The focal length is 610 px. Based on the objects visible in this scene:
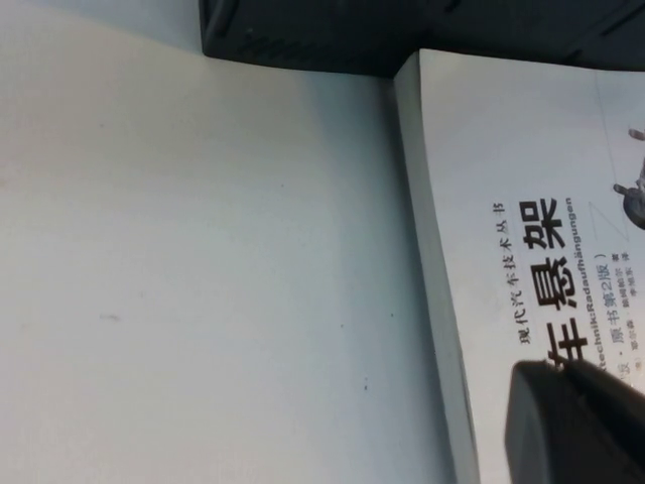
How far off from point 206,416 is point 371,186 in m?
0.125

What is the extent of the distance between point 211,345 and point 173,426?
0.032 m

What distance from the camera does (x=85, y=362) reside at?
0.727ft

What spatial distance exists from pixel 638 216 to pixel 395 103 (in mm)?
132

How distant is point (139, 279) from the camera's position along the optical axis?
236mm

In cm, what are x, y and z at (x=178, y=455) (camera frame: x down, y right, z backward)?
(7.5, -5.1, -22.5)

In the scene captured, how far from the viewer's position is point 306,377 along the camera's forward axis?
0.249 m

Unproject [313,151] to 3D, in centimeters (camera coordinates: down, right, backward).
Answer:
(-4.5, -0.2, -27.6)

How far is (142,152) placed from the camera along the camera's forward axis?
0.249 meters

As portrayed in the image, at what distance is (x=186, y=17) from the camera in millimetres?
272

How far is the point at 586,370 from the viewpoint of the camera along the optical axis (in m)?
0.106

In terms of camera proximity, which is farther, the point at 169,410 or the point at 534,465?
the point at 169,410

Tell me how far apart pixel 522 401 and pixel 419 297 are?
0.168m

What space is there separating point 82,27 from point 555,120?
21.9cm

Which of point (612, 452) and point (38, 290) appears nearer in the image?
point (612, 452)

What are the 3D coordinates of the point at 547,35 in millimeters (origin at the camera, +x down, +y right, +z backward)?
(-98, 104, -280)

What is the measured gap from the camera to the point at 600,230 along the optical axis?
29.2 centimetres

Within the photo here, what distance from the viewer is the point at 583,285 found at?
280mm

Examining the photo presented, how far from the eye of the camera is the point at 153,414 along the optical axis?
8.88 inches

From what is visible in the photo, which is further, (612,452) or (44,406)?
(44,406)

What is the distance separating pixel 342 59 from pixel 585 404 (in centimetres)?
21.9
